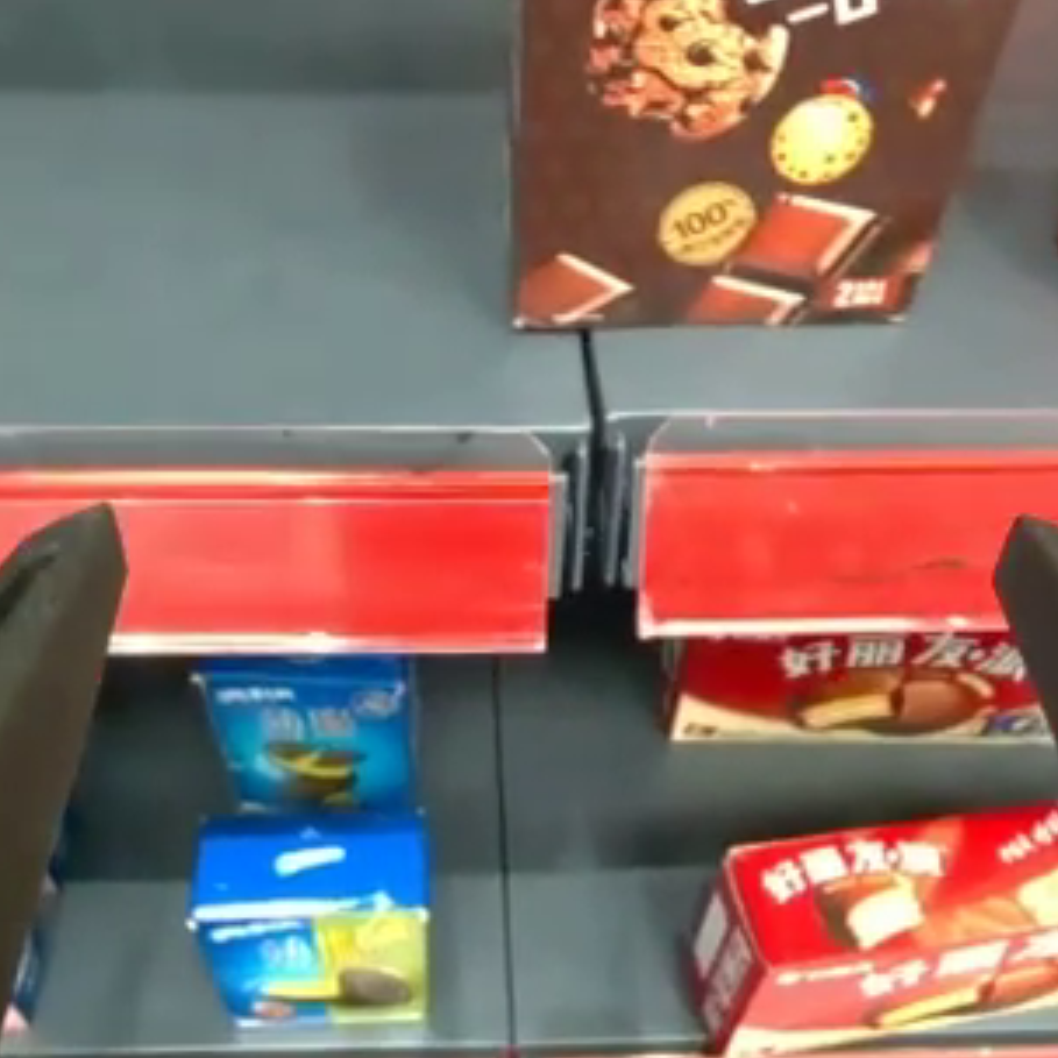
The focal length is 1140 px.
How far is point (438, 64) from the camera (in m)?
0.323
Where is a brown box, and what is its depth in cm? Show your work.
Location: (752, 130)
Edge pixels: (511, 143), (968, 143)
Span in pixels = 968 - 511 = 457 px
True span ≈ 9.0 cm
Distance = focal length * true span / span in pixels = 1140 * 9.0 / 457 = 22.5 cm
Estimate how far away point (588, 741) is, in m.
0.642
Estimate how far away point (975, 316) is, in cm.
25.9
